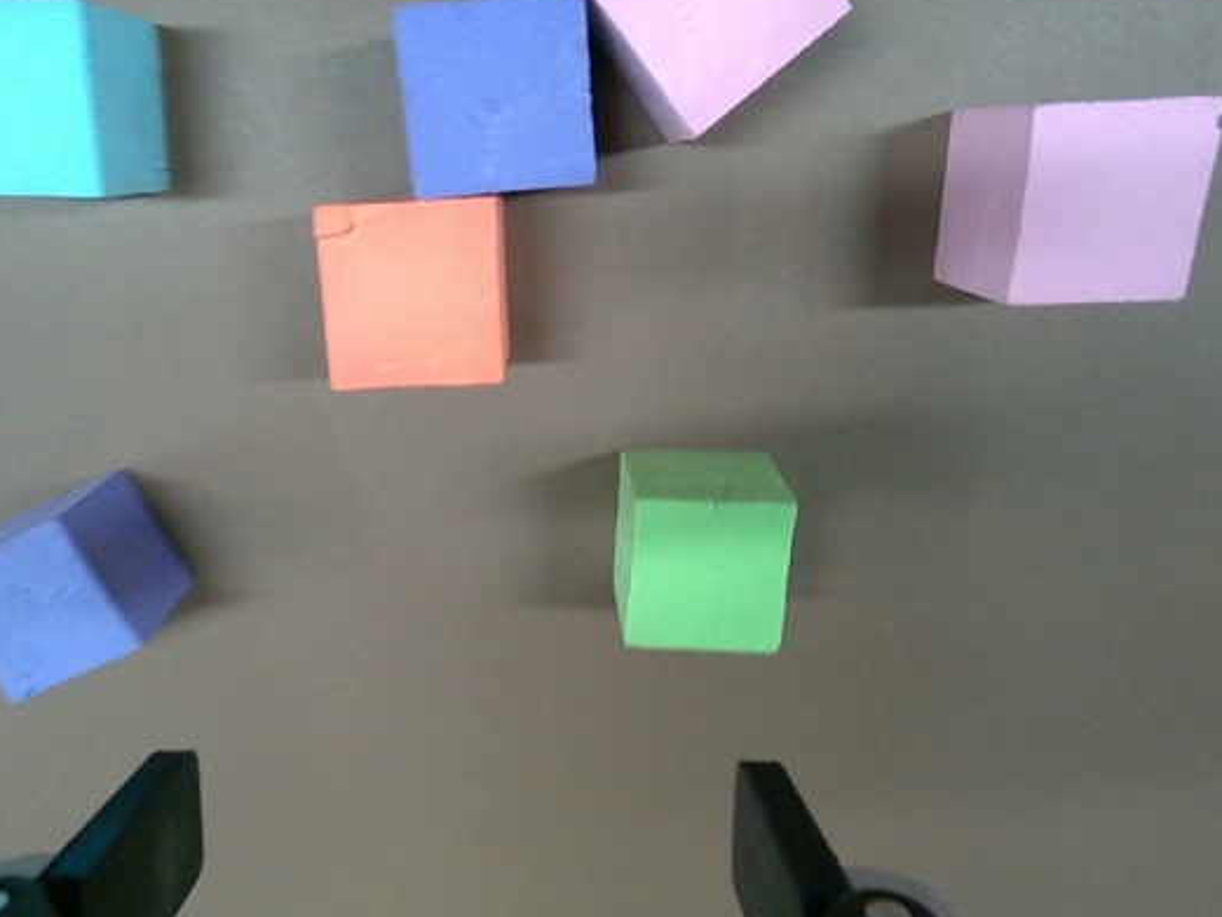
Q: Which way should a virtual pan shift the view, right or left, so that the pink block at column 1073, row 205 drifts toward the edge?
A: left
Q: If the purple block at column 73, row 582 had been mistakenly moved to exactly where the orange block at column 411, row 270 is, which way would it need to go back in the image, right or left?
A: left
Q: To pan the camera from the purple block at column 73, row 582 toward the orange block at column 411, row 270, which way should it not turn, left or right?
A: left
Q: Of the pink block at column 1073, row 205 or the green block at column 702, row 517, which would a right-moving sweep hit last?
A: the pink block
